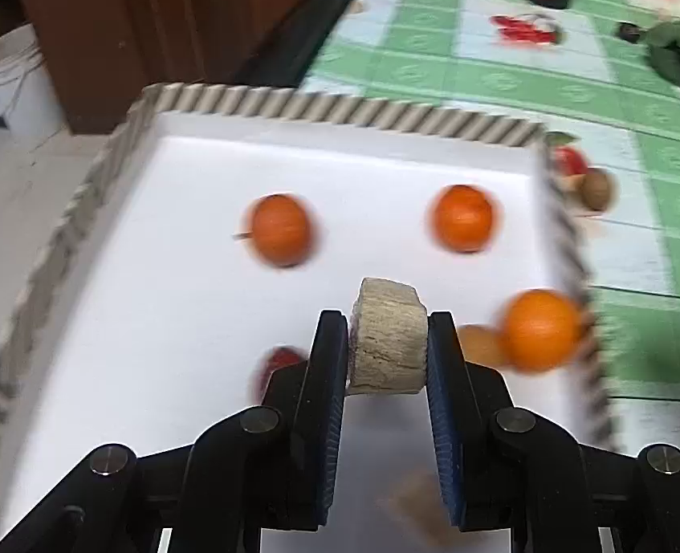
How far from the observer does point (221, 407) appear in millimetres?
185

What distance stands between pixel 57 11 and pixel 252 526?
157.3 centimetres

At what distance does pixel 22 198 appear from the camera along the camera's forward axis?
4.469 feet

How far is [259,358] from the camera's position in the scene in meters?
0.198

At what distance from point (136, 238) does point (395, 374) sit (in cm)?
16.3

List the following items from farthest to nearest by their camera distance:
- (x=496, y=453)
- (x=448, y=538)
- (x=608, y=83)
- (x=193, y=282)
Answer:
(x=608, y=83)
(x=193, y=282)
(x=448, y=538)
(x=496, y=453)

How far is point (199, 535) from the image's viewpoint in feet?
0.197

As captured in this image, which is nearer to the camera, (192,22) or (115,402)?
(115,402)

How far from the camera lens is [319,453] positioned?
81 mm

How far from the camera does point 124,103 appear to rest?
139.7 cm

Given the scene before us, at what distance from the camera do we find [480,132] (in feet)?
0.813

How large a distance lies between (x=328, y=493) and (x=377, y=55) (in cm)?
34.1

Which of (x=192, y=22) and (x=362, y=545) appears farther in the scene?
(x=192, y=22)

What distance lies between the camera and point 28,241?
1.258 metres

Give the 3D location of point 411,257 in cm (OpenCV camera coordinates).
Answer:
(3.3, -0.9, 22.8)

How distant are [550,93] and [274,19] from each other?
1181 millimetres

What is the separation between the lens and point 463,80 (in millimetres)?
327

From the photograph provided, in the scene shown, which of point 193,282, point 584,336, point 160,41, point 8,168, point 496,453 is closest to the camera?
point 496,453

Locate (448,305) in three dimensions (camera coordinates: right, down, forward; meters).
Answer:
(0.047, 0.013, 0.213)

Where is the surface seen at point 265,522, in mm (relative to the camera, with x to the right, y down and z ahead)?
(-13, 42, 75)

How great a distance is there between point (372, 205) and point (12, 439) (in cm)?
20.0

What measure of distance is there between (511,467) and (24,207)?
1654 mm

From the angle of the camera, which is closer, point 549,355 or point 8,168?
point 549,355
